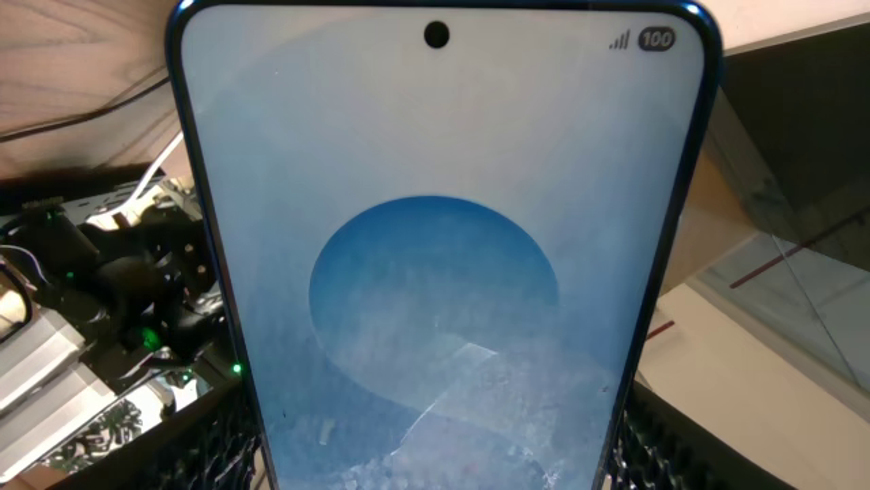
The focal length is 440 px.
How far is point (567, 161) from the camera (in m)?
0.068
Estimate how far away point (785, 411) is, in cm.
190.9
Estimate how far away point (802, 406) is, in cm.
186.3
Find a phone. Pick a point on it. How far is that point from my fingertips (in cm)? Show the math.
Where the fingertips would meet: pixel (433, 402), depth ≈ 9.5 cm
Phone: pixel (445, 144), depth ≈ 6.8 cm
Forward = object depth − fingertip depth = 6.8 − 9.5 = -2.7 cm
Right of the fingertips ≈ 0.2 cm
Down from the fingertips ≈ -4.9 cm
Total distance = √(forward² + right² + down²) = √((-2.7)² + 0.2² + (-4.9)²) = 5.6 cm
